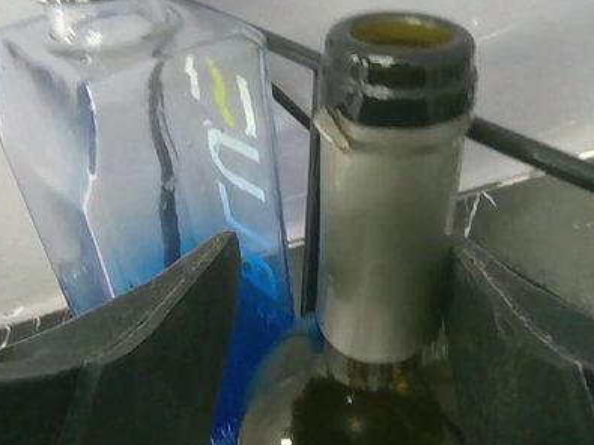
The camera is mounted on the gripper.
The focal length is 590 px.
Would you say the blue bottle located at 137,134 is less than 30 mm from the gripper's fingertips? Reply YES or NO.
NO

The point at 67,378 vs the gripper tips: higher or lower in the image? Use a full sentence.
In the image, the point at 67,378 appears lower than the gripper tips.

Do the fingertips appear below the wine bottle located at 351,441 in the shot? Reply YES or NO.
NO.

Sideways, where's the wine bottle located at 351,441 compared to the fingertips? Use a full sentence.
Measured sideways from the fingers, the position of the wine bottle located at 351,441 is 3 mm right.

